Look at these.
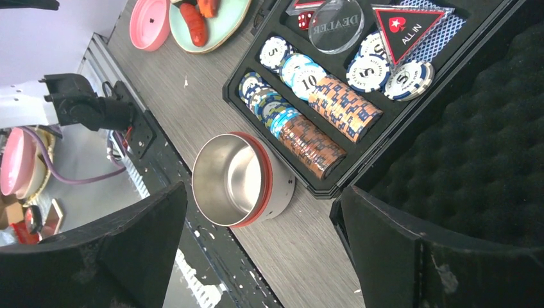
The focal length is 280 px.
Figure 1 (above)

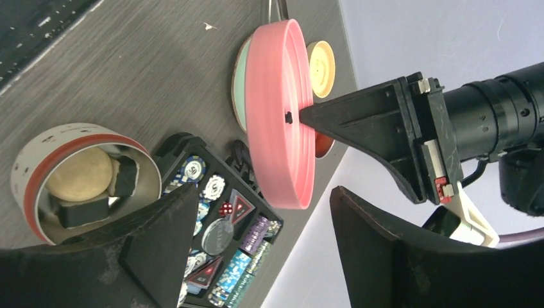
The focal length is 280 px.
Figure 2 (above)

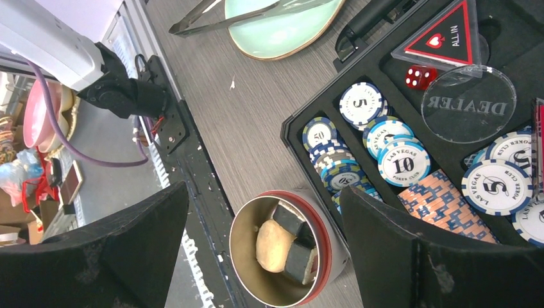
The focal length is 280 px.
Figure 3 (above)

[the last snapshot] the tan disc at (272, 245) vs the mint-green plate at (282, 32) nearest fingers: The tan disc.
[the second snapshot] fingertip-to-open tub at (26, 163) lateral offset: 202 millimeters to the left.
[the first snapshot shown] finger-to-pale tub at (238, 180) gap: 251 millimeters.
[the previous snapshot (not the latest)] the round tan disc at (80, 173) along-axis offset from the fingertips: 72 millimeters.
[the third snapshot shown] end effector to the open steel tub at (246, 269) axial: 20 millimeters.
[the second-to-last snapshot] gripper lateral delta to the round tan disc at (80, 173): 172 millimeters to the left.
